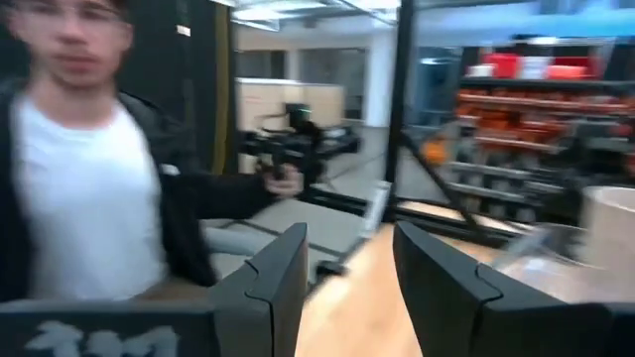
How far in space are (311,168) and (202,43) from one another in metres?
1.986

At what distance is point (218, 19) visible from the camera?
8.180ft

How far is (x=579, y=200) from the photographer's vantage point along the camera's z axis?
0.466 metres

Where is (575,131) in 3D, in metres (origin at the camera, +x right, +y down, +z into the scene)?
(0.457, -0.086, 0.565)

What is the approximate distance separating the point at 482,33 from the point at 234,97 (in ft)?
11.967

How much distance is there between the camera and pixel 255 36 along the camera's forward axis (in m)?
5.196

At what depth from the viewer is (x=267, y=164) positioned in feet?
2.592

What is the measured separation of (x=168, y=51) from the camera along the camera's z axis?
2.182 metres

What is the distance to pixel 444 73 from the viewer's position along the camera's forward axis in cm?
480.8

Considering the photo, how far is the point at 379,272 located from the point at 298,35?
5339 mm

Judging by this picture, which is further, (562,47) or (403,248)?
(562,47)

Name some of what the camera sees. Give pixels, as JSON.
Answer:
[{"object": "person", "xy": [89, 188]}]

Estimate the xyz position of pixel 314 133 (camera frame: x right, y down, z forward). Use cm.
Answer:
(-1.4, -11.9, 83.0)

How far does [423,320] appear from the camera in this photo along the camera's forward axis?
8.2 centimetres

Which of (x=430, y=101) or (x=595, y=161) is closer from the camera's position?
(x=595, y=161)

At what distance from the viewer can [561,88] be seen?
5.961ft

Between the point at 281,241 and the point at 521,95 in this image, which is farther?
the point at 521,95

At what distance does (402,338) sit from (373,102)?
5.178 meters
